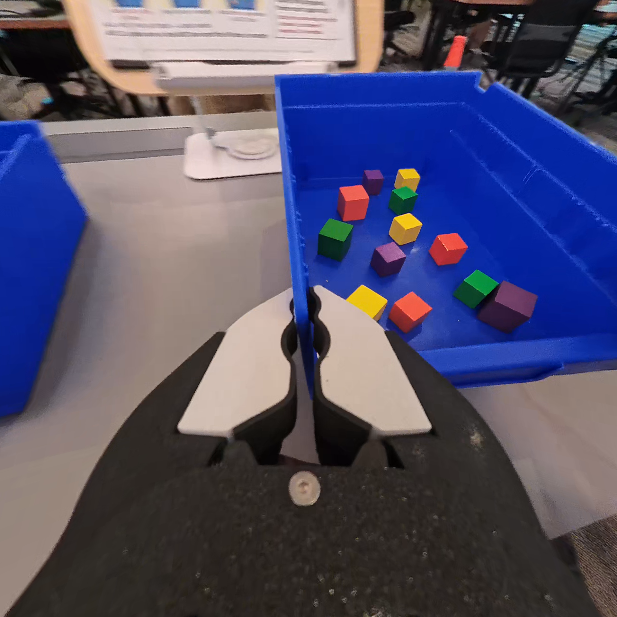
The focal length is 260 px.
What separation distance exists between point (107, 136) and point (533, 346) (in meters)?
0.690

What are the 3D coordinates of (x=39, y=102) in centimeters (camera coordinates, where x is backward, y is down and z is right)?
(-238.5, -189.6, -247.6)

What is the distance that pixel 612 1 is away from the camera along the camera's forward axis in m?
2.110

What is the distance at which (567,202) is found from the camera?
188 mm

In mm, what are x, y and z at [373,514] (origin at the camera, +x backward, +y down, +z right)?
(-45, 36, 11)

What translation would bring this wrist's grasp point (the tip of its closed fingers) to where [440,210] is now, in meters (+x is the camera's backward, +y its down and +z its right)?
(-0.149, -0.101, 0.151)

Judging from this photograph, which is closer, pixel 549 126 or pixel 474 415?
pixel 474 415

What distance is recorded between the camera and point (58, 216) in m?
0.273

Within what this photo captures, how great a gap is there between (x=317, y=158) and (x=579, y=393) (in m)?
0.347

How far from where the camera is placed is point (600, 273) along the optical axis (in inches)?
6.69

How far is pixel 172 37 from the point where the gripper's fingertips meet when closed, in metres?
0.347

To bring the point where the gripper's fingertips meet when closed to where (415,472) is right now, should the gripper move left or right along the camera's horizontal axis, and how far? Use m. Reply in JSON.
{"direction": "right", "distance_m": 0.024}

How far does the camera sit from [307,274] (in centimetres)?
15.1

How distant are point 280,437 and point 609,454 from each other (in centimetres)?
27.3

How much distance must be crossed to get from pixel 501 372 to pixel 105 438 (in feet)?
0.872

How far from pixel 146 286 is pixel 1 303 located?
103 millimetres

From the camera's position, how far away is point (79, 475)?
17.7 centimetres

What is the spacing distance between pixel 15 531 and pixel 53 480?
0.090 feet

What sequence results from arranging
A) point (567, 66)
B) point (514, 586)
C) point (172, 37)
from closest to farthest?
point (514, 586), point (172, 37), point (567, 66)

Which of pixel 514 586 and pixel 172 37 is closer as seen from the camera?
pixel 514 586

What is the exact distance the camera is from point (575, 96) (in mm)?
2912

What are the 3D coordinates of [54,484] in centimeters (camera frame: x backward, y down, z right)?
(-17.4, 11.8, -17.1)

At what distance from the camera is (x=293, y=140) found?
29.2cm

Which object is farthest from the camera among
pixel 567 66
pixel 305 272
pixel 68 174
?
pixel 567 66

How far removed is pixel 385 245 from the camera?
22.9cm

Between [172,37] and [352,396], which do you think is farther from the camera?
[172,37]

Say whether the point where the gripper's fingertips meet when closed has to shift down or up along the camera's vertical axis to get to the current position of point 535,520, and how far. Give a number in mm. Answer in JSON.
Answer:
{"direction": "down", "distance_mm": 49}
